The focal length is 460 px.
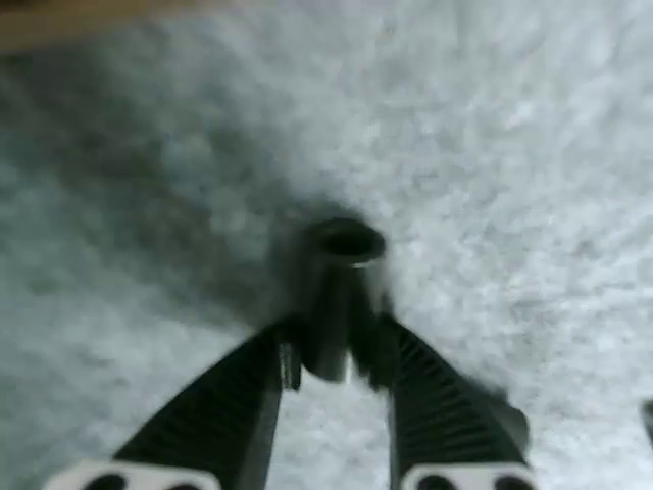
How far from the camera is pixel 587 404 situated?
0.13m

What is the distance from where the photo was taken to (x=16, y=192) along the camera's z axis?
10.1 centimetres

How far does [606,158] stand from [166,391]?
0.12 m

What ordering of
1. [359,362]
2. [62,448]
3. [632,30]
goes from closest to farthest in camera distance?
[632,30]
[359,362]
[62,448]

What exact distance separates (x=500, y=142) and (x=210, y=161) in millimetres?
59

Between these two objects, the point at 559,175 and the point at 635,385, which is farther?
the point at 635,385

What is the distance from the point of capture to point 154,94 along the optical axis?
90mm

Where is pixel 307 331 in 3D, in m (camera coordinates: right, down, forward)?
(-0.007, 0.020, 0.106)

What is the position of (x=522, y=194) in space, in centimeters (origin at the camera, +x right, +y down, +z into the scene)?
(3.9, -1.1, 9.8)

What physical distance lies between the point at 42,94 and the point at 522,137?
0.314ft

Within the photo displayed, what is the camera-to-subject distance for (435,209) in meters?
0.10

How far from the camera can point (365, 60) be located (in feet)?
0.28

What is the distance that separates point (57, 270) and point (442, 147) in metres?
0.09

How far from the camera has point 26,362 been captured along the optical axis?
0.13 meters

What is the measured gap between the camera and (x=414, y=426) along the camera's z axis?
8.8cm

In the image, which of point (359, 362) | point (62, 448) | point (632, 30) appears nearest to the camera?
point (632, 30)

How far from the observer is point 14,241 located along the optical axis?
10.8 centimetres

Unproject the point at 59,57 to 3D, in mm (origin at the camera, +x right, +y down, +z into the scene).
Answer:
(-53, -36, 88)

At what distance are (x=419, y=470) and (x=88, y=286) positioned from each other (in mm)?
87

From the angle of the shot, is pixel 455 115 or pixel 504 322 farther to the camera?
pixel 504 322

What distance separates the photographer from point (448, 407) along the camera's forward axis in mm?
92

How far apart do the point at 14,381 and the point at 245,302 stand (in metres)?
0.07

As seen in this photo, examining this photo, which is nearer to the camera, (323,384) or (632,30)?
(632,30)
